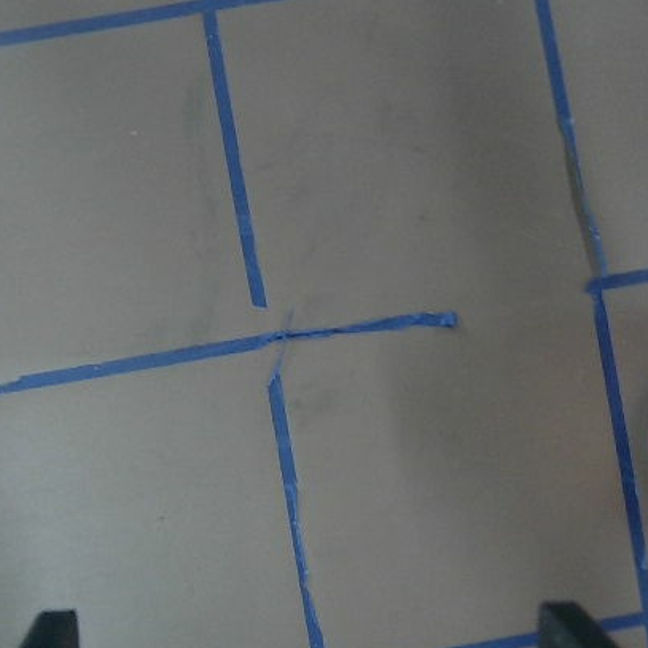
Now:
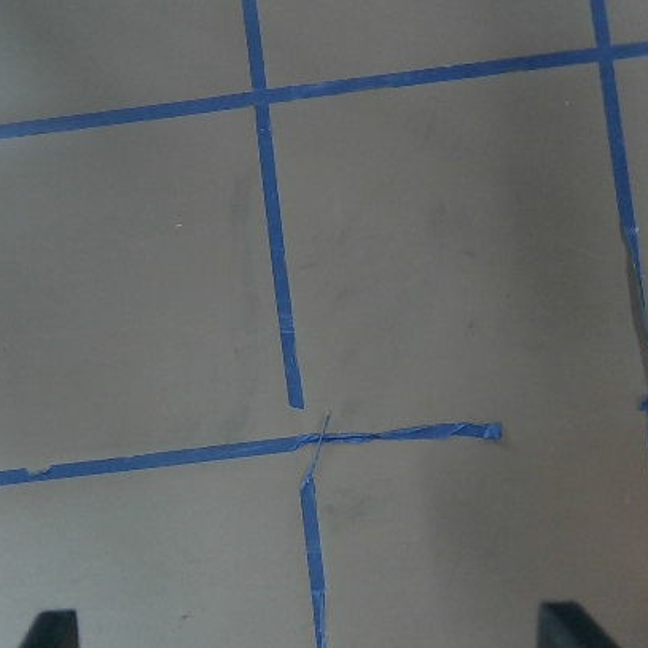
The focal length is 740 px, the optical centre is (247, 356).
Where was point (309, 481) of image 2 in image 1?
[276, 378]
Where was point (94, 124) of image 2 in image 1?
[46, 37]
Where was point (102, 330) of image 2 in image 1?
[64, 240]
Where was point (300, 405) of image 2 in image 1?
[263, 304]
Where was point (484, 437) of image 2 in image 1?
[441, 325]
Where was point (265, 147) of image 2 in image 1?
[215, 53]
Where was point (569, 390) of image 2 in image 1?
[518, 277]
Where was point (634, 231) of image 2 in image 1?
[570, 122]
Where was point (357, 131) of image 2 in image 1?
[304, 35]
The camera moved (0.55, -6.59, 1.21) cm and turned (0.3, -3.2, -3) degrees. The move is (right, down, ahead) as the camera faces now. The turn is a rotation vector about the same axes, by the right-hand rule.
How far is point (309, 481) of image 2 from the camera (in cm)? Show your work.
Match in image 1: (276, 378)
Lens distortion: small
With the camera's turn undone = (276, 378) rotated by (-0.3, 3.2, 3) degrees = (316, 385)
Disparity in y = 385 − 481 = -96 px
Pixels from centre = 385 − 356 = 29 px
Depth = (focal length × move down − pixels from centre × move ahead) / disparity = (740 × (-6.59) − 29 × 1.21) / (-96) = (-4876.6 − 35.09) / (-96) = -4911.69 / (-96) = 51.2 cm
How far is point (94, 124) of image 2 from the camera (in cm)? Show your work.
Match in image 1: (46, 37)
Lens distortion: small
With the camera's turn undone = (46, 37) rotated by (-0.3, 3.2, 3) degrees = (107, 37)
Disparity in y = 37 − 124 = -87 px
Pixels from centre = 37 − 356 = -319 px
Depth = (focal length × move down − pixels from centre × move ahead) / disparity = (740 × (-6.59) − (-319) × 1.21) / (-87) = (-4876.6 − (-385.99)) / (-87) = -4490.61 / (-87) = 51.6 cm
